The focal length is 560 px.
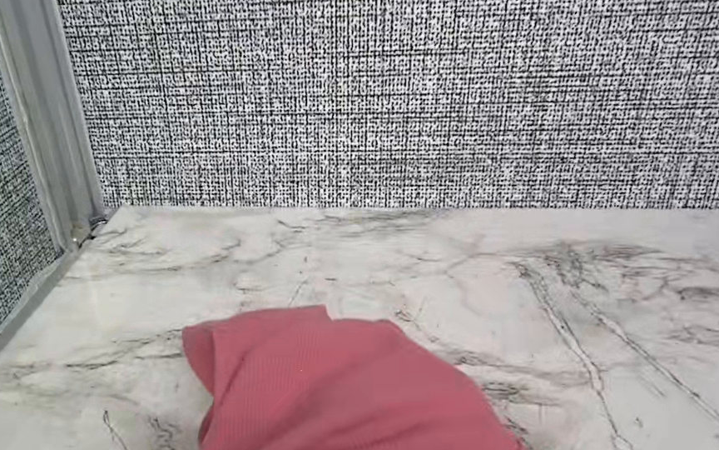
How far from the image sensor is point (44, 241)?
487 mm

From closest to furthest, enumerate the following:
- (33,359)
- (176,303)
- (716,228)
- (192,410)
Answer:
(192,410)
(33,359)
(176,303)
(716,228)

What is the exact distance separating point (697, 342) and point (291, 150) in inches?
12.95

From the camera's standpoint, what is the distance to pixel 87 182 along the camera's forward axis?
1.649 feet

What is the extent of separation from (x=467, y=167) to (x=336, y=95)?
0.129 meters

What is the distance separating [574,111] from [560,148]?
3.0 centimetres

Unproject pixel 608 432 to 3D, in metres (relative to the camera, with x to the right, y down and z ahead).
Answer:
(0.119, 0.095, 0.279)

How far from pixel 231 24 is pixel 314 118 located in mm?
100

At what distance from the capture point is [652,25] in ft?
1.555

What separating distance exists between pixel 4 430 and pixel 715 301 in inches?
16.68

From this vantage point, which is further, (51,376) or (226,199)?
(226,199)

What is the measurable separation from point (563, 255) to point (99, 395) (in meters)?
0.325

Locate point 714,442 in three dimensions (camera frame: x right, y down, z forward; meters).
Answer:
(0.164, 0.097, 0.277)

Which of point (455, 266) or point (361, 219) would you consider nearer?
point (455, 266)

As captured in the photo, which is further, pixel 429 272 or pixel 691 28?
pixel 691 28

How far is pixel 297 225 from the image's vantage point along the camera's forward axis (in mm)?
457

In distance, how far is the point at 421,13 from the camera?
470 mm

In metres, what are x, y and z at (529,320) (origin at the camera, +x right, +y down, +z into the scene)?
(0.102, 0.056, 0.355)

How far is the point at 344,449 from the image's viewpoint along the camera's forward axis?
0.178 meters

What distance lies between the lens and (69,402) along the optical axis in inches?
11.10

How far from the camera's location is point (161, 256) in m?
0.413

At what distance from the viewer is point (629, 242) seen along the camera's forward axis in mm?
440

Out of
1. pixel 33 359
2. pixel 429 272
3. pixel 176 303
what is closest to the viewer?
pixel 33 359
